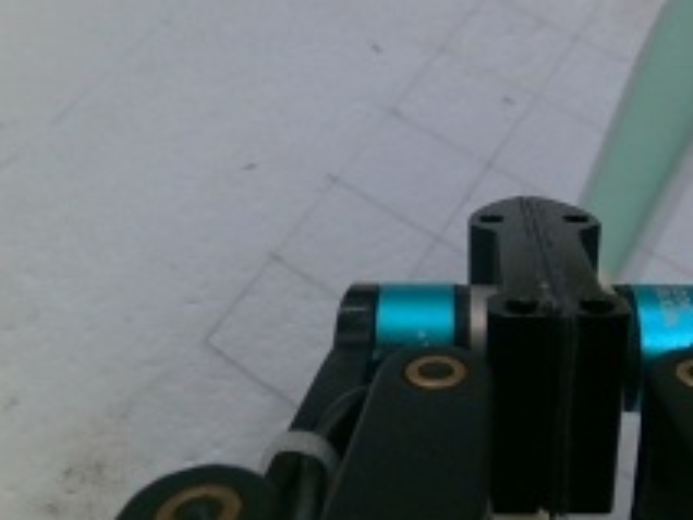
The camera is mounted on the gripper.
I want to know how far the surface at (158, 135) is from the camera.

15.1 cm

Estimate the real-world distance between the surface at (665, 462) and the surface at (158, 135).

11.9 cm

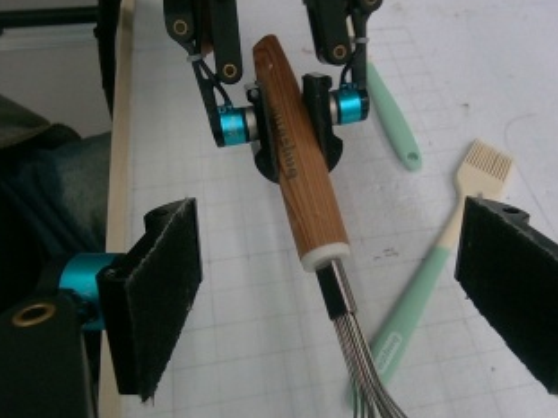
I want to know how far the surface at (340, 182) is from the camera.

26.8 cm

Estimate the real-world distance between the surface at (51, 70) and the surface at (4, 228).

113.5 cm

